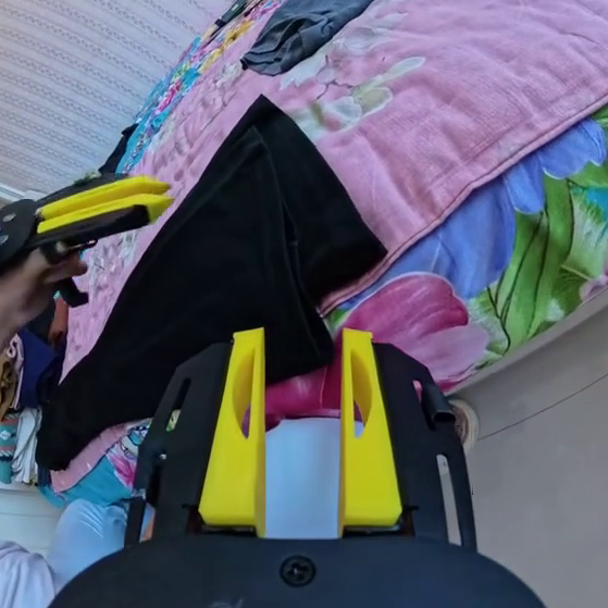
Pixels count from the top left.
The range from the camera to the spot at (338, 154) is 0.227 m.
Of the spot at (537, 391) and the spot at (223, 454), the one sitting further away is the spot at (537, 391).
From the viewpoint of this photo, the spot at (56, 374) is 0.821 m away.
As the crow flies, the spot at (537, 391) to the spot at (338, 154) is 0.662 m.
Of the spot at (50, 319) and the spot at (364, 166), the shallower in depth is the spot at (364, 166).
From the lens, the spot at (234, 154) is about 0.320 m away.
